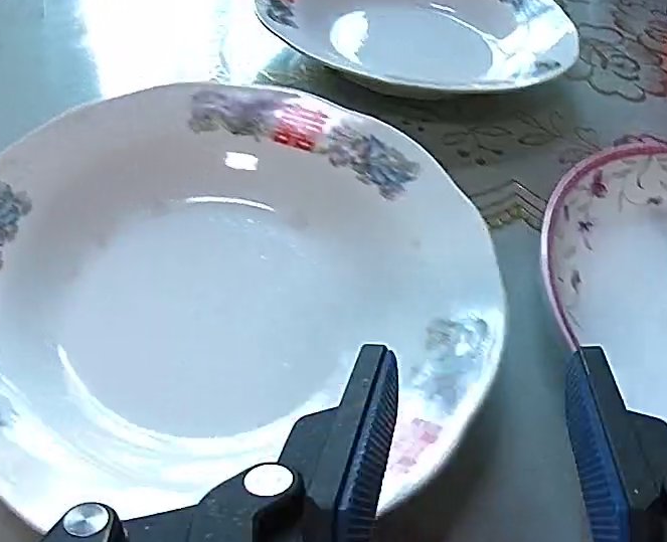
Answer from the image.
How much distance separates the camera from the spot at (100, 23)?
0.378 meters
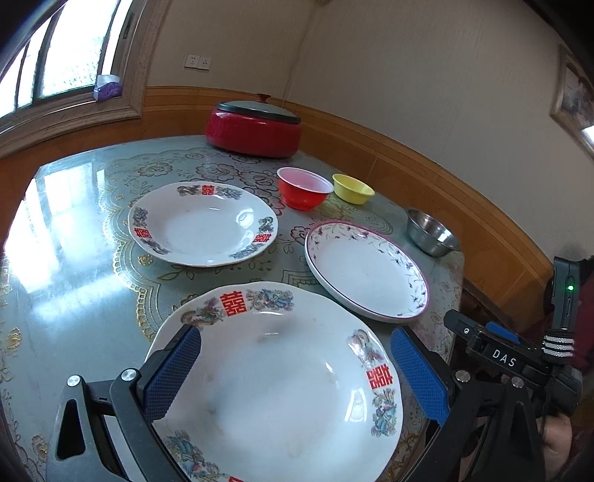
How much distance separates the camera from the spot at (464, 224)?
1.057 meters
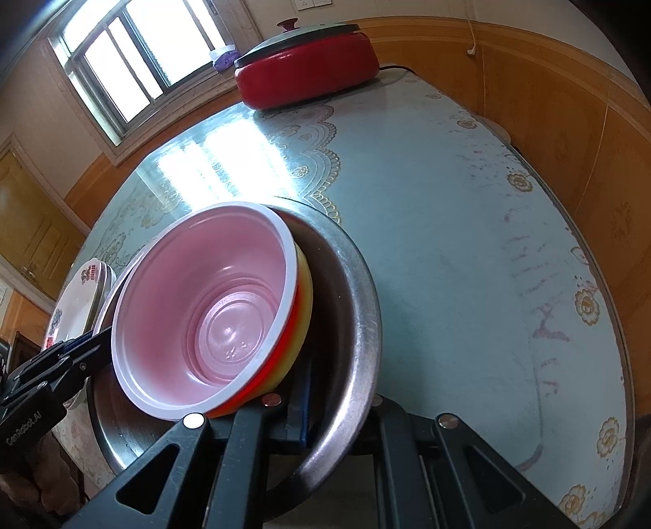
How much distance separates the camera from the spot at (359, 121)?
0.287 meters
